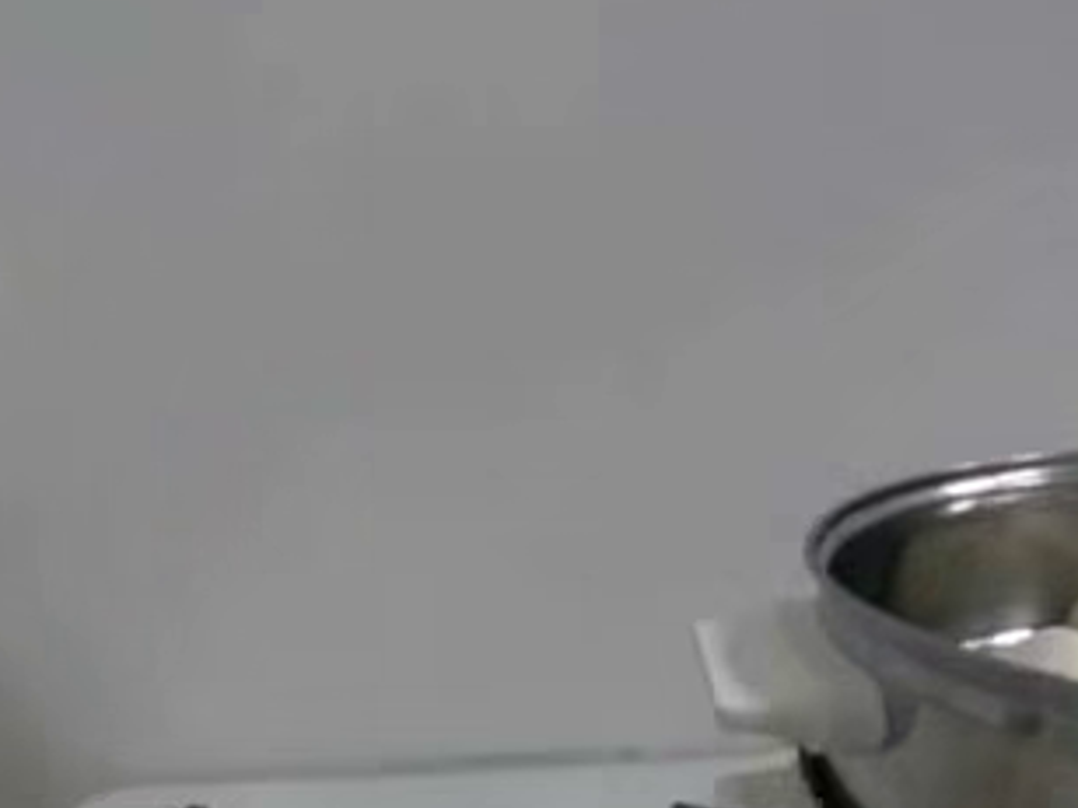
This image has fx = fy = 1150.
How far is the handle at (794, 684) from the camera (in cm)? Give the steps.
Actual size ≈ 4.1 cm
Edges: (715, 704), (858, 668)
Size in the image = sqrt((858 - 715)^2 + (704 - 668)^2) = 147 px
Depth = focal length * actual size / size in the image = 1150 * 4.1 / 147 = 32.1 cm
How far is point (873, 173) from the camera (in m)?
0.63
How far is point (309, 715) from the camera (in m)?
0.75
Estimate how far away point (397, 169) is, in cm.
65.5
